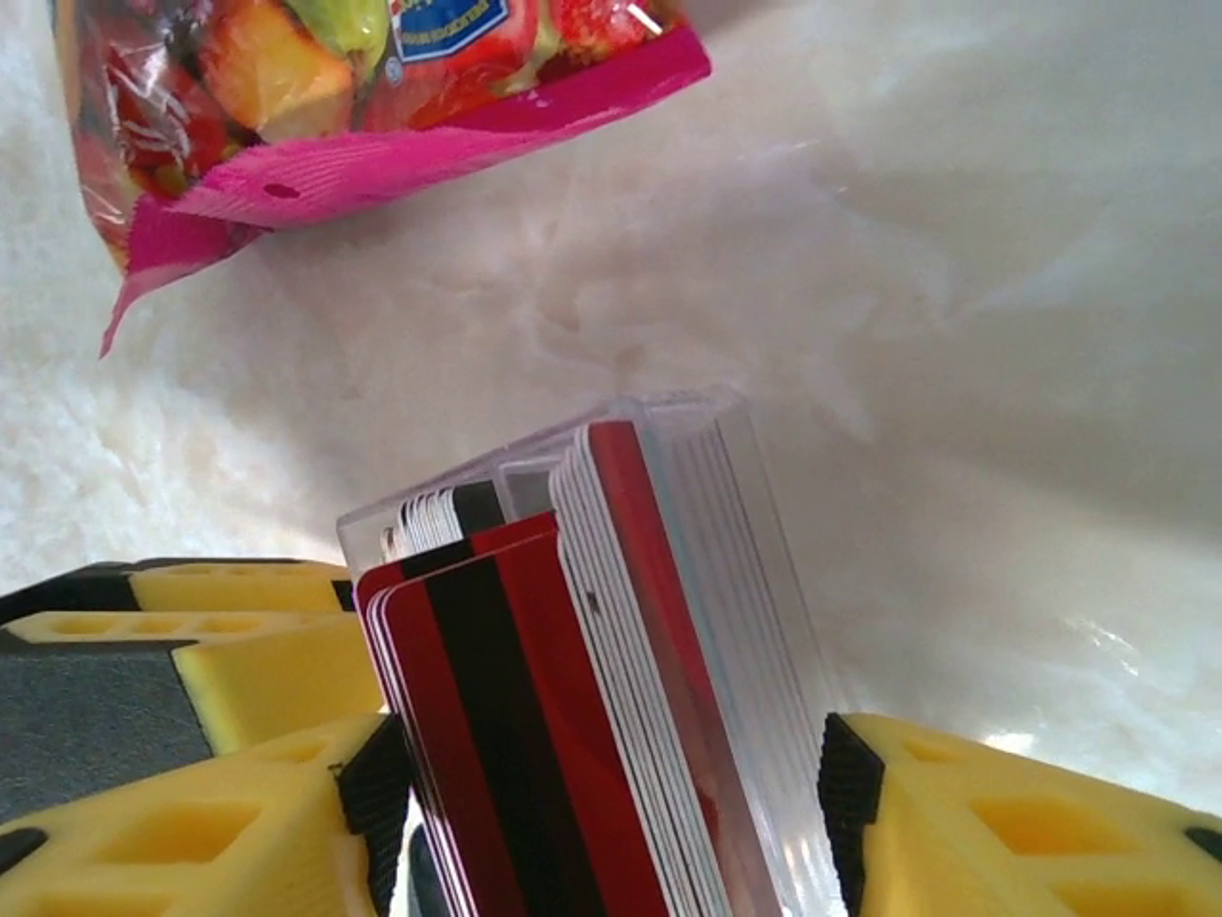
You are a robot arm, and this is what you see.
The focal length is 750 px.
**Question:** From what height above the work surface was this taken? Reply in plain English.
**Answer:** It's 135mm up.

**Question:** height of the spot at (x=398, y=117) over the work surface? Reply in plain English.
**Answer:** It's 31mm up.

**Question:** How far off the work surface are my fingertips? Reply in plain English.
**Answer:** The drop is 68mm.

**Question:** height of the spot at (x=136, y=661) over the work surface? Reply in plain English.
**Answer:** Its height is 93mm.

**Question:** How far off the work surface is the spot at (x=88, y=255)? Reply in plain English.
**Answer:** Its height is 0mm.

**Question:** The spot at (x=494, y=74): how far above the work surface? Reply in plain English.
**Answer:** It's 31mm up.

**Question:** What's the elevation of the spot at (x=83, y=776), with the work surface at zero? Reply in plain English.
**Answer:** It's 102mm up.

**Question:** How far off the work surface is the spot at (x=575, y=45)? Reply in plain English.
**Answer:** It's 32mm up.

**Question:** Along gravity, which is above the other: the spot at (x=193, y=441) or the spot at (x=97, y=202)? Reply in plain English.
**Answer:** The spot at (x=97, y=202) is higher.

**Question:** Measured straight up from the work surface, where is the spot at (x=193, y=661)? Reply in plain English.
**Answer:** It's 87mm up.

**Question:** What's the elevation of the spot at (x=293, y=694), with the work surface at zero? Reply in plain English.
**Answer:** Its height is 74mm.

